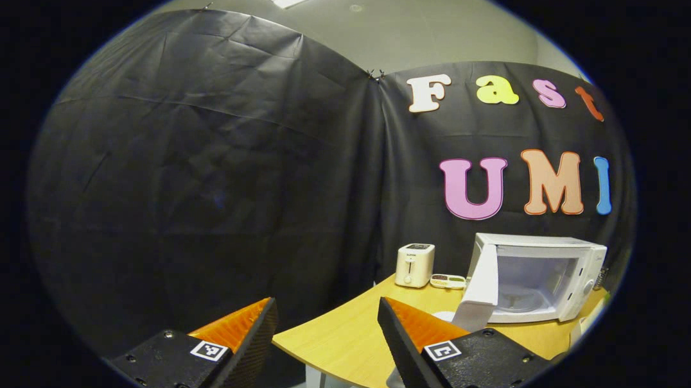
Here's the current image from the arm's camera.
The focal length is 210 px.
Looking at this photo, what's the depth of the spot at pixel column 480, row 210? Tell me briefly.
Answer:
Somewhere near 0.720 metres.
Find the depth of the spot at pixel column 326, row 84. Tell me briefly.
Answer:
0.748 metres, roughly.
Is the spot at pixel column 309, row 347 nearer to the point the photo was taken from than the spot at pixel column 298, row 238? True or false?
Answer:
True
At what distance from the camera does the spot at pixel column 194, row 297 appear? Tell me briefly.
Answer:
0.318 metres, roughly.
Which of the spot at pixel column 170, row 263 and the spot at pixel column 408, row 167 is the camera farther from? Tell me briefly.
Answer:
Farther: the spot at pixel column 408, row 167
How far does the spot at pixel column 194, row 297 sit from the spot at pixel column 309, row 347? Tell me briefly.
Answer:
Estimated: 0.295 metres.
